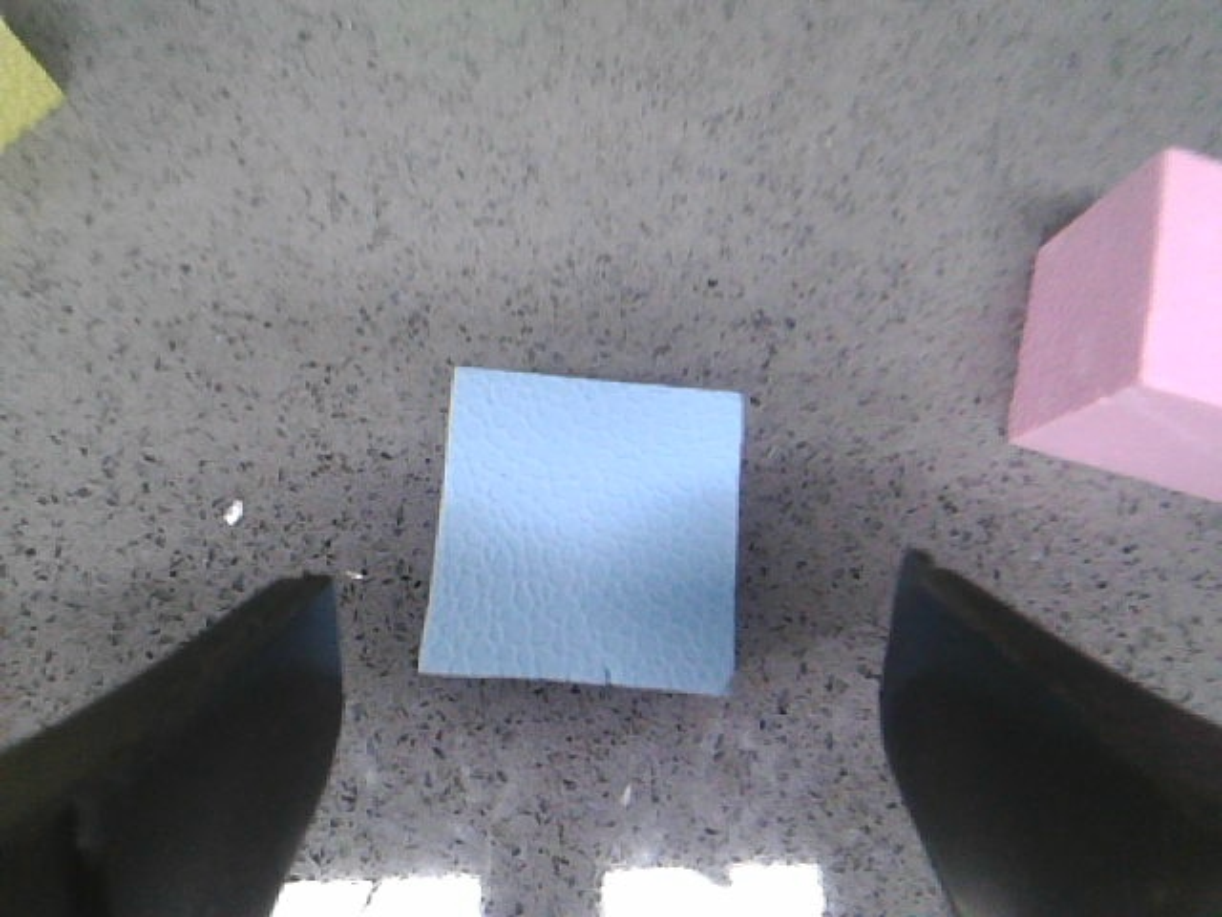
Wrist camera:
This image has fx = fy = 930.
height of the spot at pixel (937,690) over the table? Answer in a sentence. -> Its height is 5.7 inches.
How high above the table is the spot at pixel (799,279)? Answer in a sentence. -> Its height is 0.0 inches.
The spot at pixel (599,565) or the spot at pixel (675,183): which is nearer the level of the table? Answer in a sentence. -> The spot at pixel (675,183) is lower.
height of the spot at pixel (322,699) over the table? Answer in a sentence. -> Its height is 5.4 inches.
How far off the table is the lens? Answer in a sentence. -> It's 9.6 inches up.
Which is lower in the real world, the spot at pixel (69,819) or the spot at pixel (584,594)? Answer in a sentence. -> The spot at pixel (584,594) is lower.
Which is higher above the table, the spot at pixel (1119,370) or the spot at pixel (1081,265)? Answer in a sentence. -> It's the spot at pixel (1119,370).
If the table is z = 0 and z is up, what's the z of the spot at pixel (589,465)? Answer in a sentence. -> Its height is 2.4 inches.
